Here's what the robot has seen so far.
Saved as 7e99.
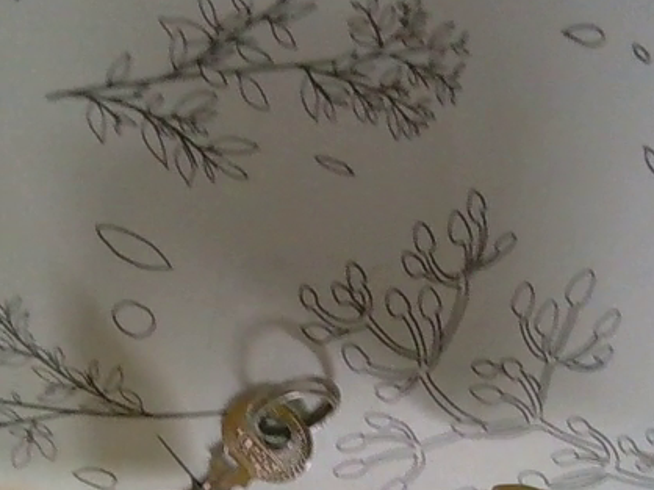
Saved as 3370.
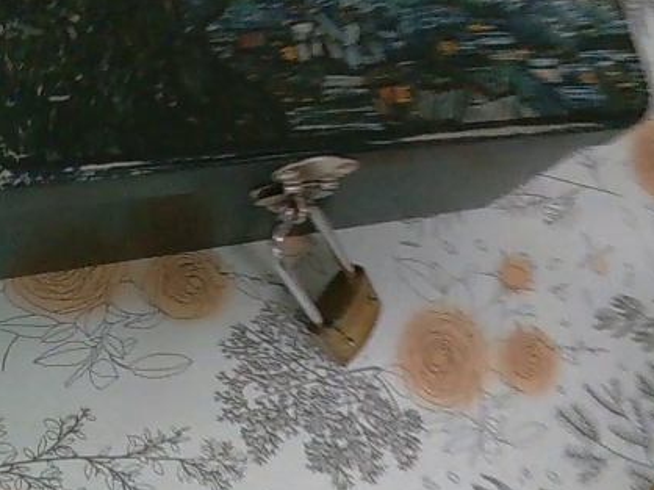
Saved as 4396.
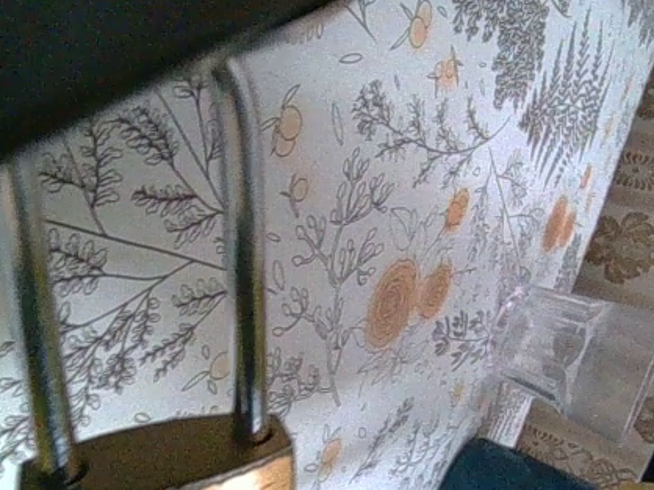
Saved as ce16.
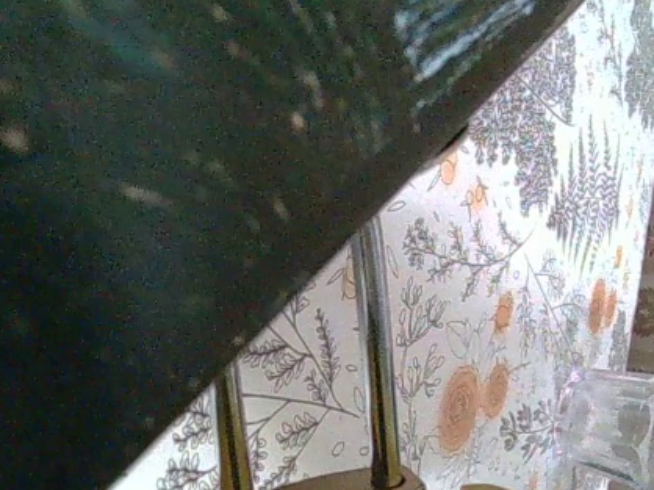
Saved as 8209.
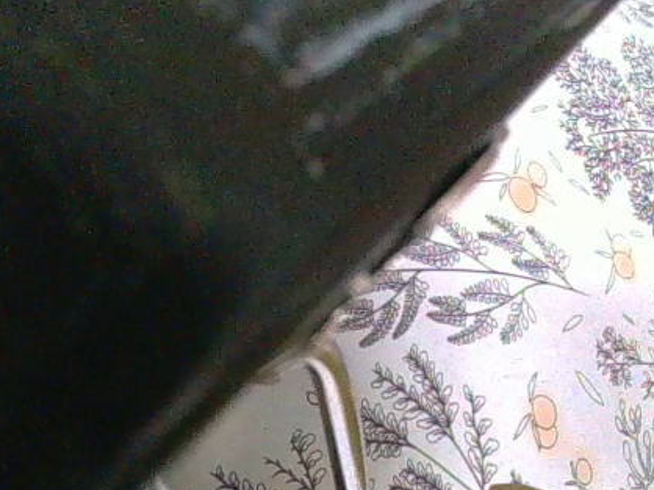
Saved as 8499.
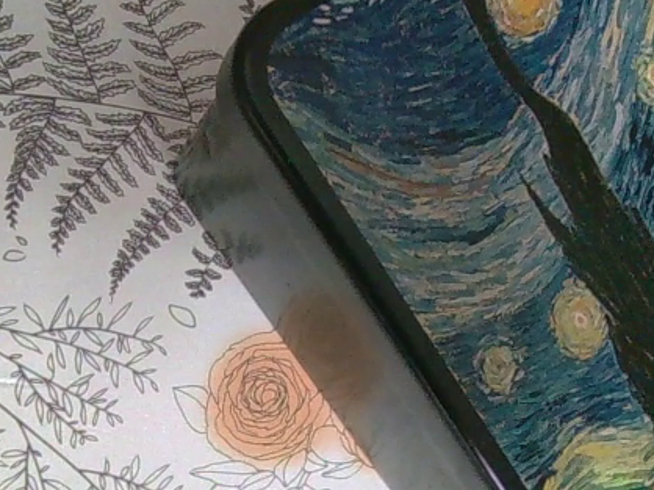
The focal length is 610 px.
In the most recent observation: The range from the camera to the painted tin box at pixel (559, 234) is 11.9 centimetres.
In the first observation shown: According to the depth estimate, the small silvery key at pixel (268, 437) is 9.9 centimetres from the camera.
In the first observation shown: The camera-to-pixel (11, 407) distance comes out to 9.4 centimetres.
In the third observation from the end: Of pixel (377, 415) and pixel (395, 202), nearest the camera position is pixel (377, 415).
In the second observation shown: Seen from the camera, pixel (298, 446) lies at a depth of 21.6 centimetres.
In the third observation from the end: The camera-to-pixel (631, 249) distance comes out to 49.8 centimetres.
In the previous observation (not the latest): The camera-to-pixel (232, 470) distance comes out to 10.4 centimetres.
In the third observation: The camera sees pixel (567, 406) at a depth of 35.5 centimetres.
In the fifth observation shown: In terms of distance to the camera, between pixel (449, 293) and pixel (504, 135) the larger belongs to pixel (504, 135).
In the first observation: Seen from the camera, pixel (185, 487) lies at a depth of 10.1 centimetres.
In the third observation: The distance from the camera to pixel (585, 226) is 49.9 centimetres.
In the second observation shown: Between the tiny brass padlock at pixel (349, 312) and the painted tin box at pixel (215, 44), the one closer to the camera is the painted tin box.
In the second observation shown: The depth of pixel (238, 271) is 22.7 centimetres.
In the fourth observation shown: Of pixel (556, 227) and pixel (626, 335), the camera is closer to pixel (556, 227).
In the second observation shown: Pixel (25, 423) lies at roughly 18.9 centimetres from the camera.
